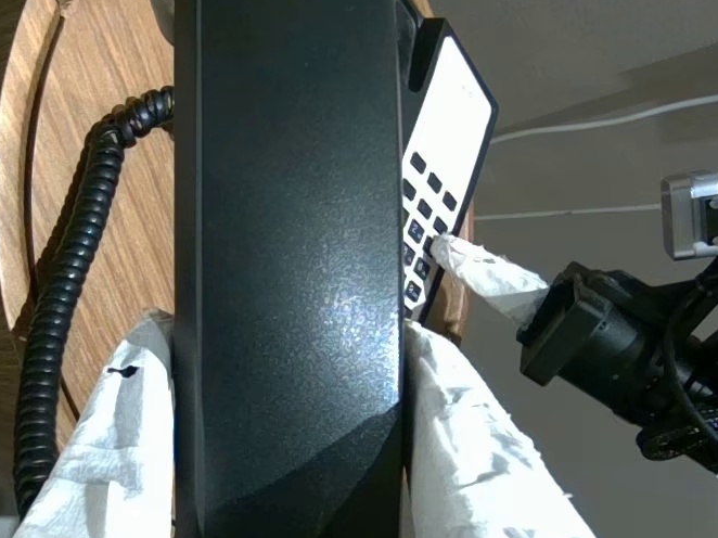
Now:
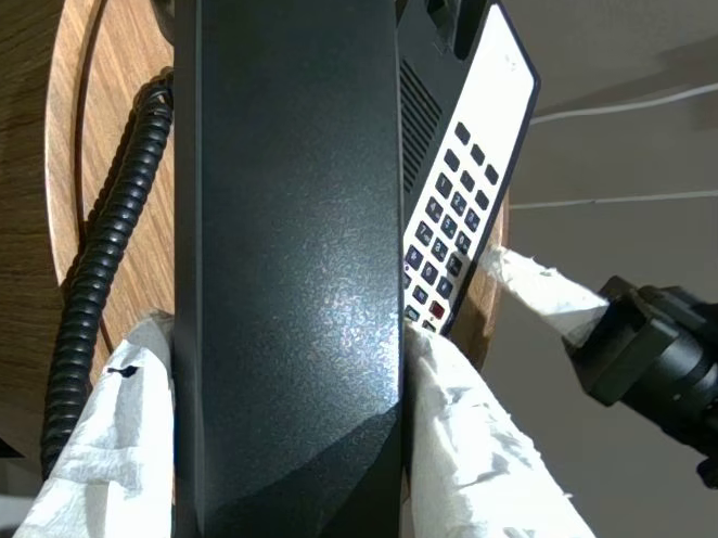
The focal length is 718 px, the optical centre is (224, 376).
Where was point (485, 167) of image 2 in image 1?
[442, 194]
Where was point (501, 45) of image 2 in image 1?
[456, 75]
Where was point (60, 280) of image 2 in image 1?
[11, 321]
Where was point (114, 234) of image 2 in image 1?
[64, 275]
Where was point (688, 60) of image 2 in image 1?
[651, 78]
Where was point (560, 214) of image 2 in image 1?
[535, 225]
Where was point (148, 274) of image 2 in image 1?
[102, 310]
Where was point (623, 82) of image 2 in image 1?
[590, 99]
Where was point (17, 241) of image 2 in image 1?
out of view
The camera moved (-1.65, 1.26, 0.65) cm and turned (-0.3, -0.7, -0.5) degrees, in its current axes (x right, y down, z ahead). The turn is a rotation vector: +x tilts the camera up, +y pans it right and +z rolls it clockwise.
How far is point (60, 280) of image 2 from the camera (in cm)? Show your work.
Match in image 1: (11, 321)
Lens distortion: small
Corrected for the turn = (11, 321) rotated by (0.3, 0.7, 0.5) degrees = (21, 316)
Shift in x = 21 - 60 = -39 px
Pixels from centre = 21 - 224 = -203 px
Depth = (focal length * move right - pixels from centre * move ahead) / shift = (718 * (-1.65) - (-203) * 0.65) / (-39) = (-1184.7 - (-131.95)) / (-39) = -1052.75 / (-39) = 27.0 cm
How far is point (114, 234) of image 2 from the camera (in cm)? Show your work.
Match in image 1: (64, 275)
Lens distortion: small
Corrected for the turn = (64, 275) rotated by (0.3, 0.7, 0.5) degrees = (74, 270)
Shift in x = 74 - 114 = -40 px
Pixels from centre = 74 - 224 = -150 px
Depth = (focal length * move right - pixels from centre * move ahead) / shift = (718 * (-1.65) - (-150) * 0.65) / (-40) = (-1184.7 - (-97.5)) / (-40) = -1087.2 / (-40) = 27.2 cm
